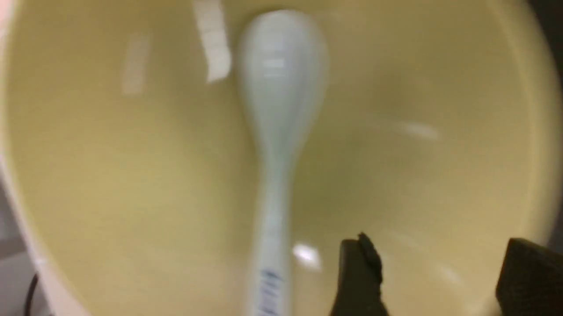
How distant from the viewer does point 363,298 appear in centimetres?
8.4

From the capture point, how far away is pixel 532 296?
3.96 inches

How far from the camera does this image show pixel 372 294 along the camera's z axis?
0.283ft

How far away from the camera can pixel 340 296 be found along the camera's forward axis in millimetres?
85

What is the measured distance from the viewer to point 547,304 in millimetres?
93
